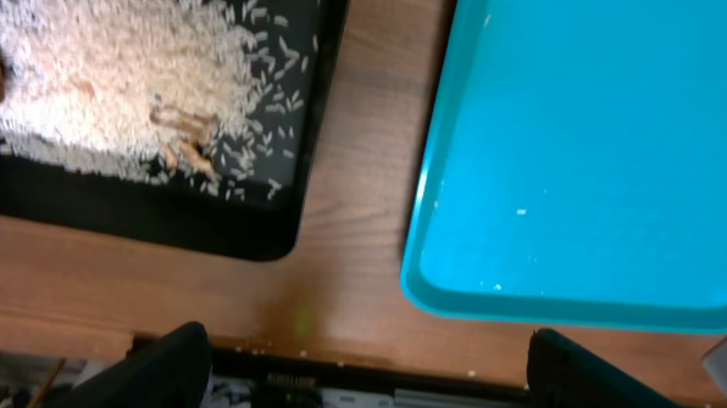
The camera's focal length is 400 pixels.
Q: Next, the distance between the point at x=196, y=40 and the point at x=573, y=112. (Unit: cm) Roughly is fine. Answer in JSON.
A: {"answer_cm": 20}
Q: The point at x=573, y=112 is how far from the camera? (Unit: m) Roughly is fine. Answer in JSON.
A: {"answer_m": 0.21}
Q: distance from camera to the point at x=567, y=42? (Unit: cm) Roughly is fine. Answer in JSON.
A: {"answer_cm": 19}
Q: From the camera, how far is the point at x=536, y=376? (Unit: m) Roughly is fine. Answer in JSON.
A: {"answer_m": 0.09}
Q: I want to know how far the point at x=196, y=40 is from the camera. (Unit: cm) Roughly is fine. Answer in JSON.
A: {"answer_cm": 19}
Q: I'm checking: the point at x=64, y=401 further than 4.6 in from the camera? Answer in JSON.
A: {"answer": false}
